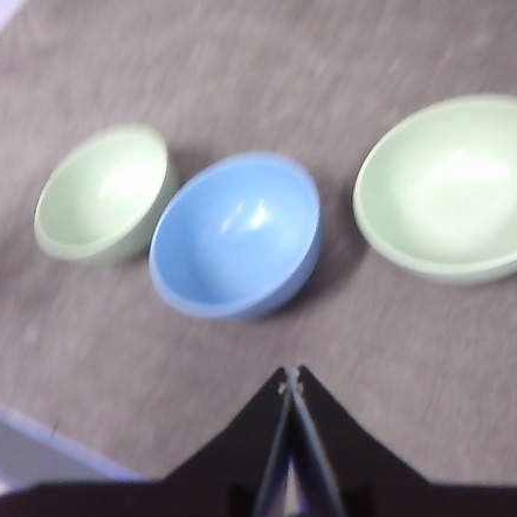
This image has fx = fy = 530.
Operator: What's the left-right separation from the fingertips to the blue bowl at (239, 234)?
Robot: Left by 0.044 m
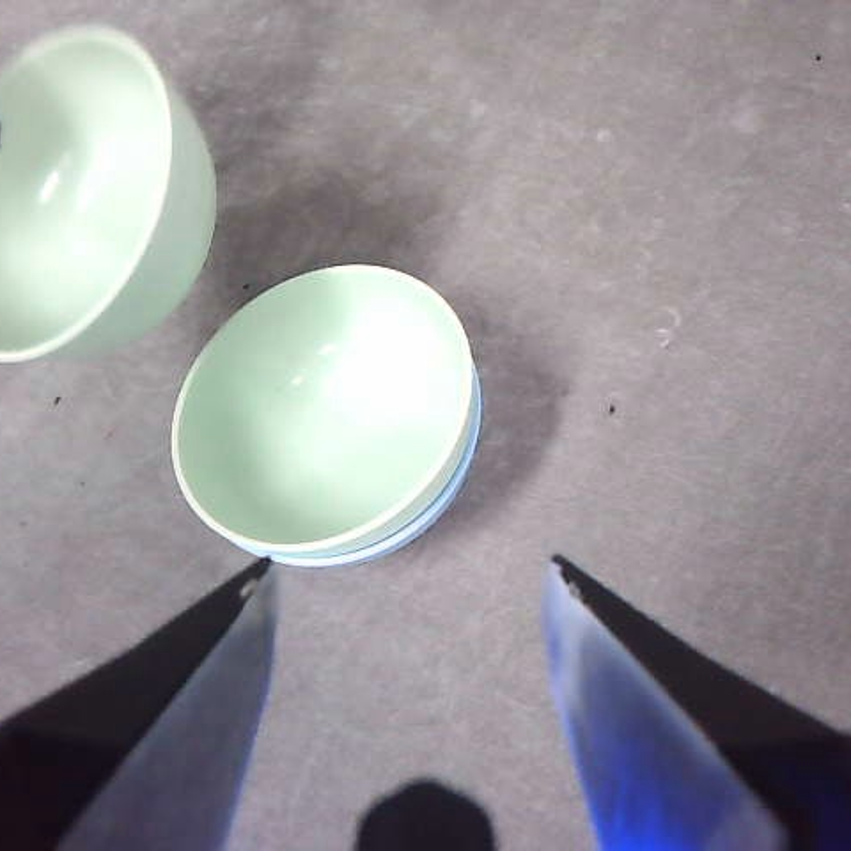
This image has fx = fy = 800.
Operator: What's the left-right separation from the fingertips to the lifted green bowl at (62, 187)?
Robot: Left by 0.165 m
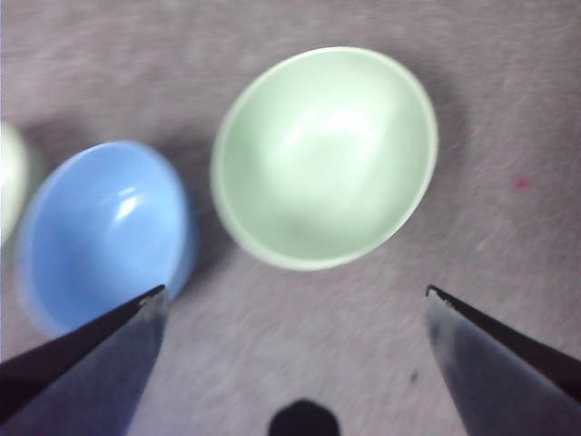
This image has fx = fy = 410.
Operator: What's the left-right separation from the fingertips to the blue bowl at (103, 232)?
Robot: Left by 0.159 m
